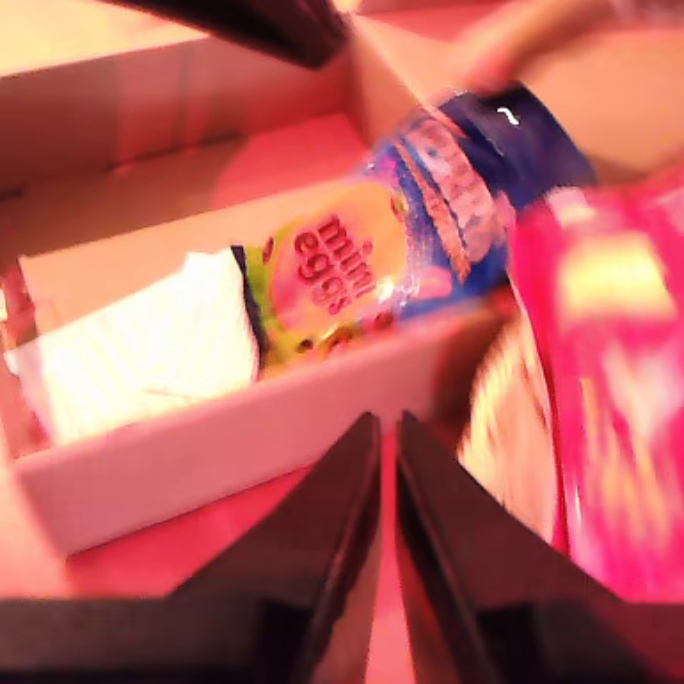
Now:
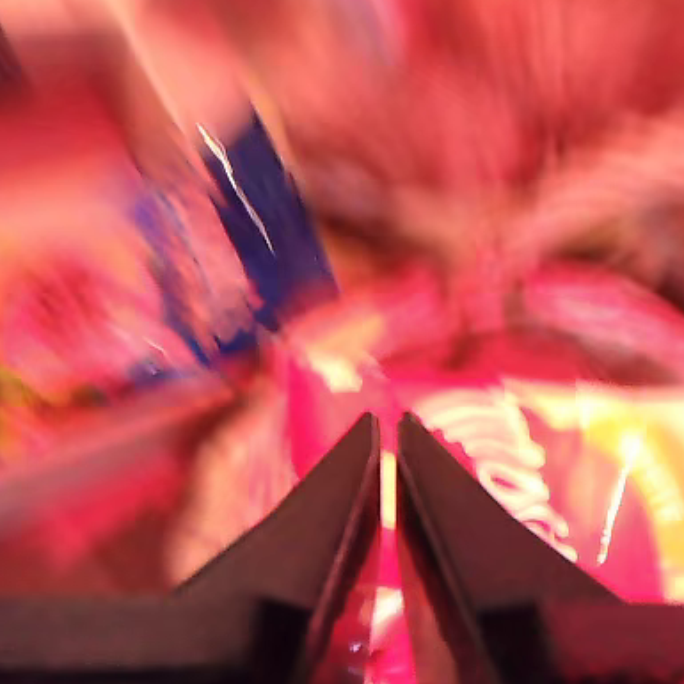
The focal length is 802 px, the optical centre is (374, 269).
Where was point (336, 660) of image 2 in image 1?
on the gripper
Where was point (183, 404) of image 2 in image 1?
[450, 333]
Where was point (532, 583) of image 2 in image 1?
on the gripper
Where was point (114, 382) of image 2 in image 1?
[377, 325]
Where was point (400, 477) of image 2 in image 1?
on the gripper
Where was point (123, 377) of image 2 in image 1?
[385, 318]
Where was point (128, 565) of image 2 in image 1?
hidden
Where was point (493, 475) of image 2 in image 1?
out of view
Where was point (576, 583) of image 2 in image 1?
on the gripper
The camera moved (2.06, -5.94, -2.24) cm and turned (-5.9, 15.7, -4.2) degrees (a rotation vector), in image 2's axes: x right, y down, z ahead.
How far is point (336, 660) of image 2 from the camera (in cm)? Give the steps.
Match in image 1: it moves with the camera, so can't triangulate
Estimated depth ≈ 8.6 cm
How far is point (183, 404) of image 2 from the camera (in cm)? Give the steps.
Match in image 1: (450, 333)
Lens distortion: small
Without the rotation = (450, 333) rotated by (5.9, -15.7, 4.2) degrees = (227, 247)
Parallax in y = 247 − 404 = -157 px
Pixels from centre = 247 − 269 = -22 px
Depth = (focal length × move down − pixels from centre × move ahead) / parallax = (802 × (-5.94) − (-22) × (-2.24)) / (-157) = (-4763.88 − 49.28) / (-157) = -4813.16 / (-157) = 30.7 cm
